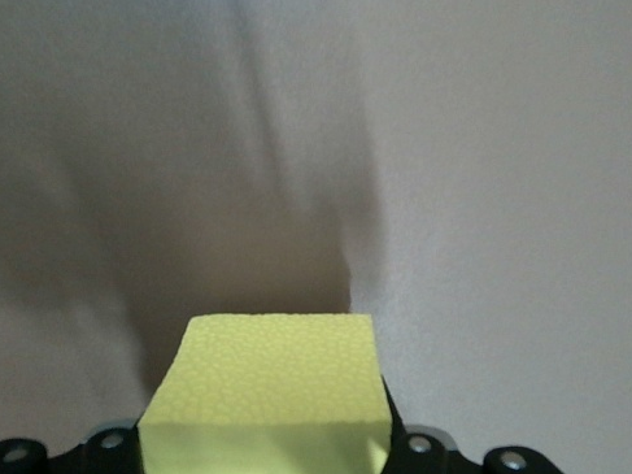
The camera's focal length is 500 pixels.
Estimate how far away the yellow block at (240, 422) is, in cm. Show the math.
Real size ~ 5.6 cm
Edge pixels: (140, 422), (389, 422)
Size in the image = 389 - 140 = 249 px
Depth = focal length * real size / size in the image = 500 * 5.6 / 249 = 11.2 cm
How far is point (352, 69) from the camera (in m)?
0.160
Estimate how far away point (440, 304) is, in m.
0.184
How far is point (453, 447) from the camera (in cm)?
12.1
